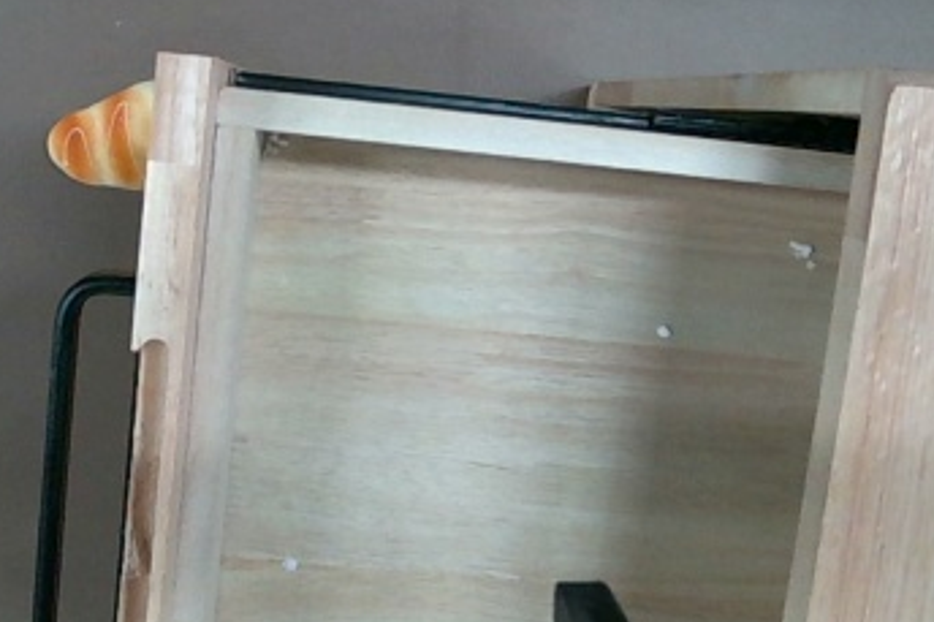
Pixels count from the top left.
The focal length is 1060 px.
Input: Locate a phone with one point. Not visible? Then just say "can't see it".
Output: can't see it
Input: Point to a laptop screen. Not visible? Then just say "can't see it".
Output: can't see it
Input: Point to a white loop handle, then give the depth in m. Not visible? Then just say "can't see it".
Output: can't see it
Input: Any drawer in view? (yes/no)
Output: yes
